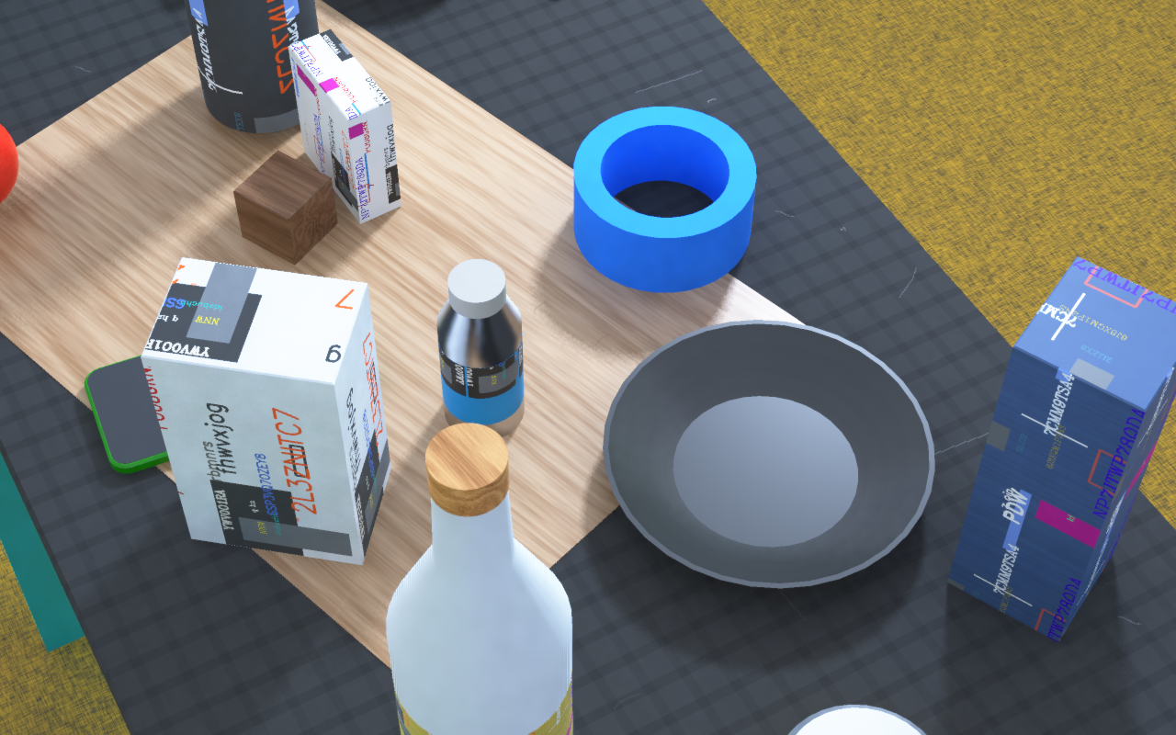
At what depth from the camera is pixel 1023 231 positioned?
2.427 meters

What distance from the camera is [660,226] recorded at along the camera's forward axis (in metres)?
1.118

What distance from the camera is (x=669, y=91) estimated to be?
49.51 inches

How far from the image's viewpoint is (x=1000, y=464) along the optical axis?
3.062 feet

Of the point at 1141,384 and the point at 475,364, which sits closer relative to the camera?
the point at 1141,384

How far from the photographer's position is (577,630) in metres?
1.007

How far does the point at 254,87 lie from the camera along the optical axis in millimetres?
1192

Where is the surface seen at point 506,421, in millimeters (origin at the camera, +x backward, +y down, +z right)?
(-1075, 30, -45)

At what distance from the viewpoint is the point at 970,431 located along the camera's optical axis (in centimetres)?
108.9

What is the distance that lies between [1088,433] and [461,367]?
332mm

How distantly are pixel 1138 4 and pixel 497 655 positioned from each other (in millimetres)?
2177

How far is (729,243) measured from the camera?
3.738ft

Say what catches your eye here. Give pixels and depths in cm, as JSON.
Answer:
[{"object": "box", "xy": [345, 125], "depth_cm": 112.0}, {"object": "plate", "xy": [768, 454], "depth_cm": 107.2}]

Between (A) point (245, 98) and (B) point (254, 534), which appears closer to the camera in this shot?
(B) point (254, 534)

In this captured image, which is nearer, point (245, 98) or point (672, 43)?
point (245, 98)

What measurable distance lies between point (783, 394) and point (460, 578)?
1.294 ft

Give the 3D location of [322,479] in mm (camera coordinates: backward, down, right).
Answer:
(-972, 56, -132)

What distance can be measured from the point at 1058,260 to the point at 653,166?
1.315 m
